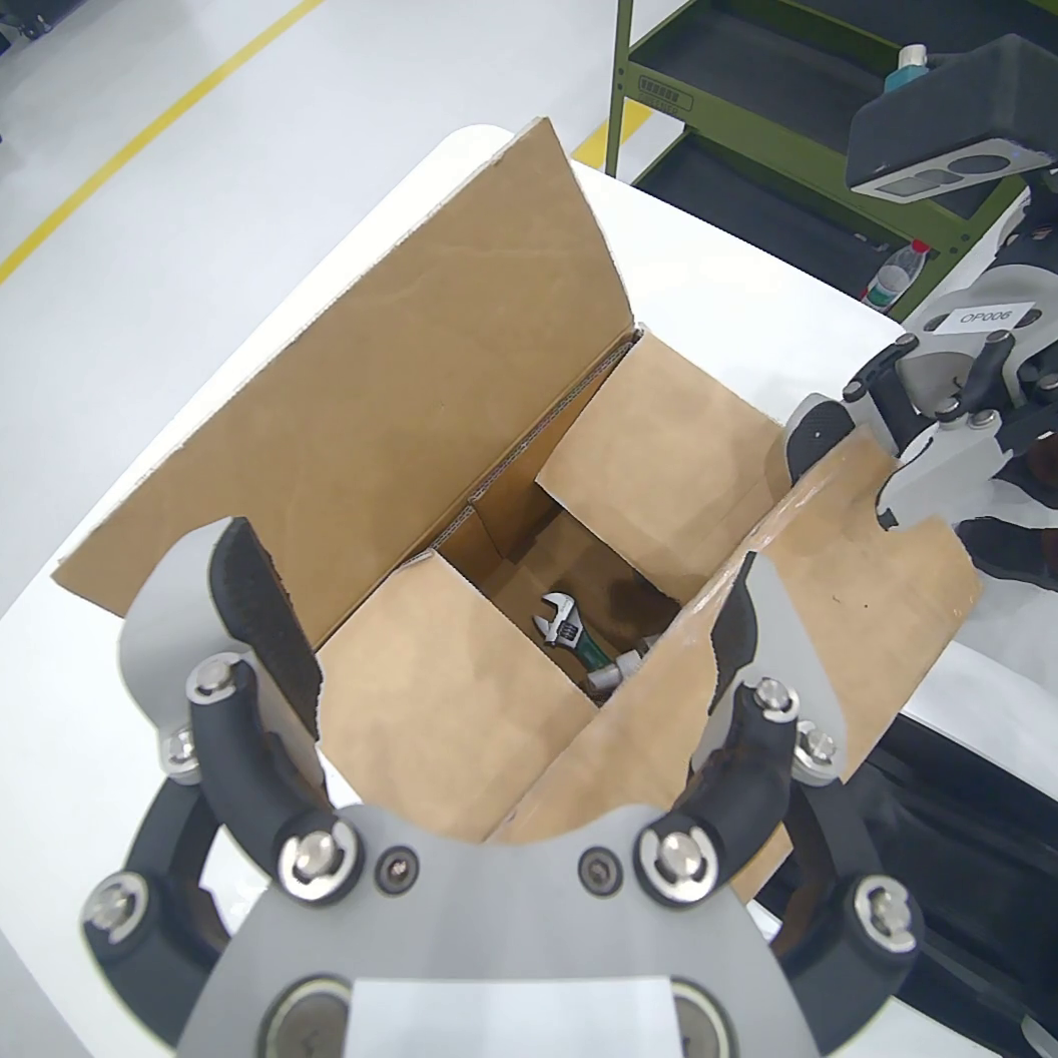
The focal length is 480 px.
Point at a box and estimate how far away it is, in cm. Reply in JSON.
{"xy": [474, 439], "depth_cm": 25.1}
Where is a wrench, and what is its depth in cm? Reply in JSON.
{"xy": [567, 629], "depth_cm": 38.5}
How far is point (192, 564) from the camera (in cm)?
9.5
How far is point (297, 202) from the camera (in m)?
1.447
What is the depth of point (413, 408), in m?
0.212
